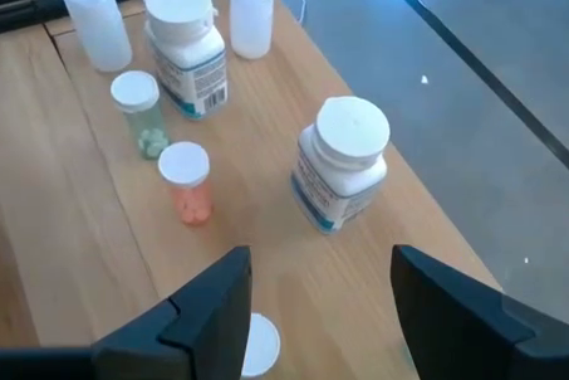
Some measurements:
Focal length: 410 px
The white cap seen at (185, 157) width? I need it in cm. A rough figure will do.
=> About 3 centimetres.
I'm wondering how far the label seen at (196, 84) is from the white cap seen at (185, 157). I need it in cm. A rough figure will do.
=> About 8 centimetres.
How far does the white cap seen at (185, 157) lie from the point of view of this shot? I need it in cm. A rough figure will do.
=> About 22 centimetres.
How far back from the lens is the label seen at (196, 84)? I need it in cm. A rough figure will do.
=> About 27 centimetres.
